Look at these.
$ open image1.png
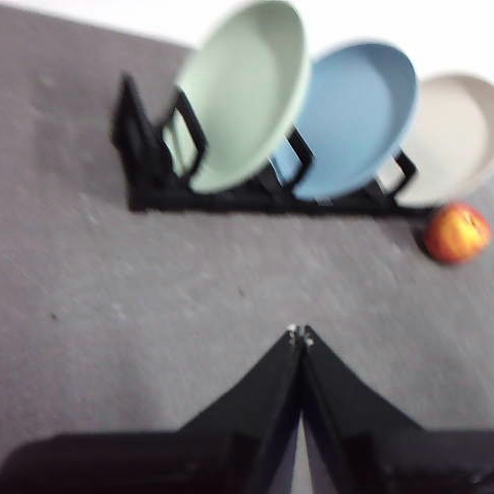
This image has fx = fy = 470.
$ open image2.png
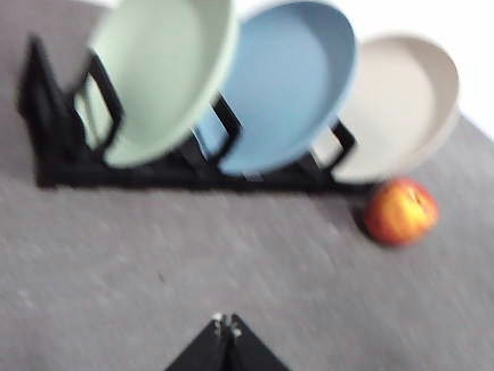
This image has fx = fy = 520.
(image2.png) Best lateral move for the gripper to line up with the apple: right.
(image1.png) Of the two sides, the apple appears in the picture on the right.
